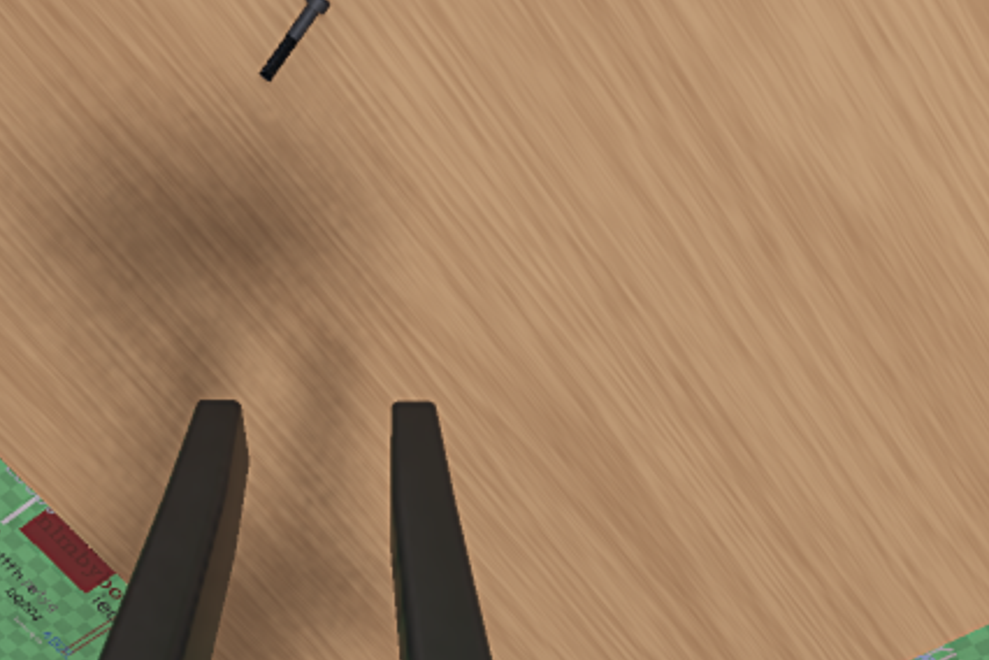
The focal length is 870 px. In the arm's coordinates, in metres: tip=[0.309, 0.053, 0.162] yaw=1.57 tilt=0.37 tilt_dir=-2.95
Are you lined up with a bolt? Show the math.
Bolt: pixel (296, 33)
Spot straight below the gripper: (375, 240)
Gap right in the image: about -0.020 m
Gap up in the image: about 0.055 m
Image right, in the arm's axes = (cos(yaw), sin(yaw)) = (cos(1.57), sin(1.57)) = (0.001, 1.000)
Image up, in the arm's axes = (-sin(yaw), cos(yaw)) = (-1.000, 0.001)
Move = gap right * image right + gap up * image up = -0.020 * (0.001, 1.000) + 0.055 * (-1.000, 0.001) = (-0.055, -0.020) m
New position = tip + move = (0.309, 0.053) + (-0.055, -0.020) = (0.254, 0.033) m
Distance to move = sqrt((-0.055)^2 + (-0.020)^2) = 0.059 m
Lined up (within 0.02 m)? 0.059 >= 0.02, so no
